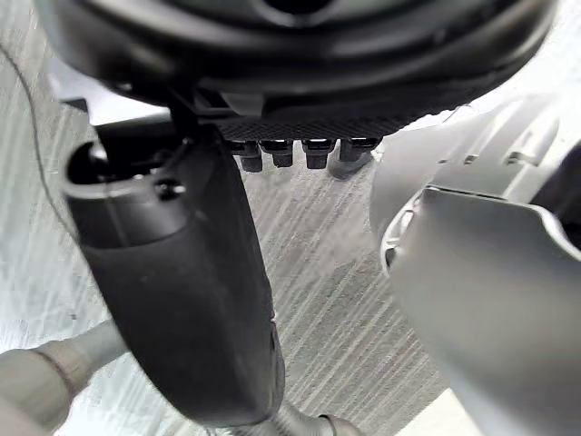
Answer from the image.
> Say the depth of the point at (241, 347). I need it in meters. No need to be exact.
Looks like 0.06 m.
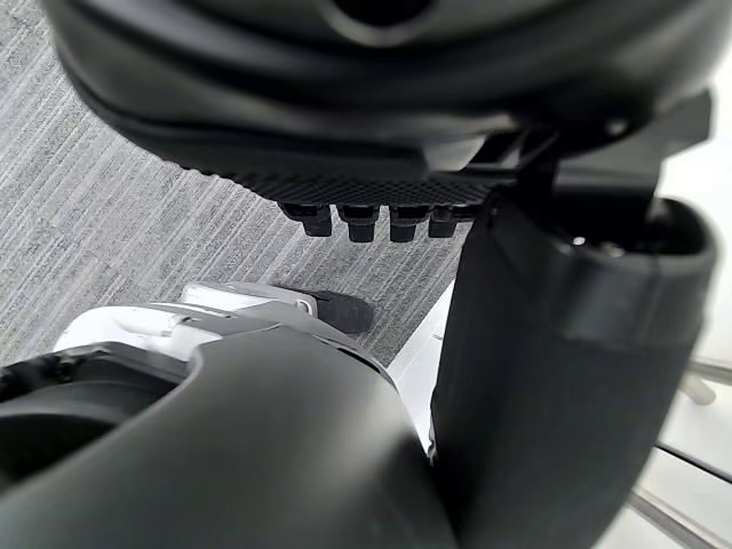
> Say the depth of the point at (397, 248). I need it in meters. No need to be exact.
Looks like 0.63 m.
